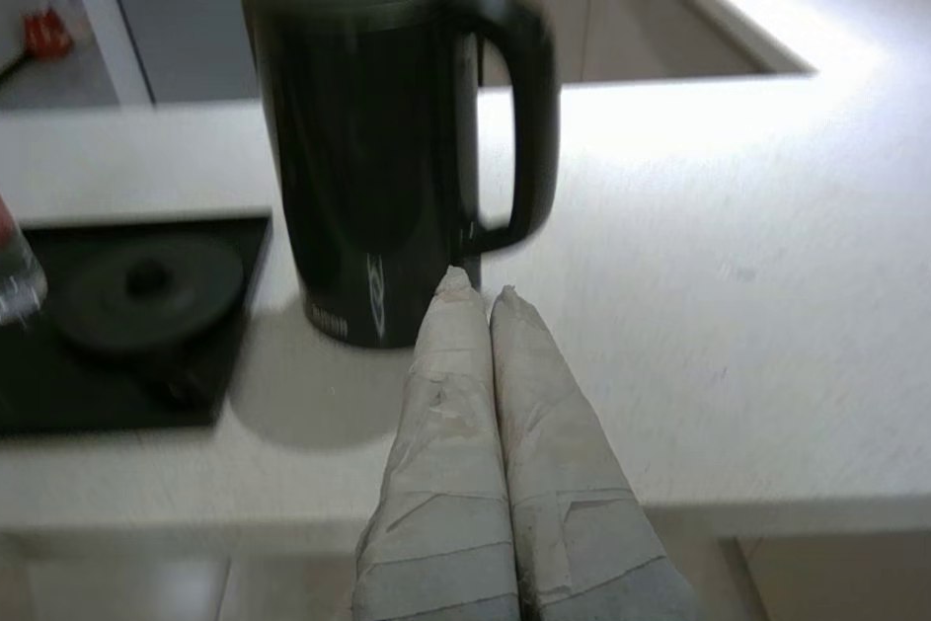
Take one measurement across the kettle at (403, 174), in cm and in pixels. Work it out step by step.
True size ~ 16.4 cm
Edges: (277, 174), (556, 174)
Size in pixels = 556 - 277 = 279 px
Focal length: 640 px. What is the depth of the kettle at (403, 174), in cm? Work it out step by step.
Depth = focal length * true size / size in pixels = 640 * 16.4 / 279 = 37.6 cm
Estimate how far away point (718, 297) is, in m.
0.472
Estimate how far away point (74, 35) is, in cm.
381.8
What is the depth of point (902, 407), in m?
0.391
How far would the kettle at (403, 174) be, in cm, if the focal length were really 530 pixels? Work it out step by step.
Depth = focal length * true size / size in pixels = 530 * 16.4 / 279 = 31.2 cm
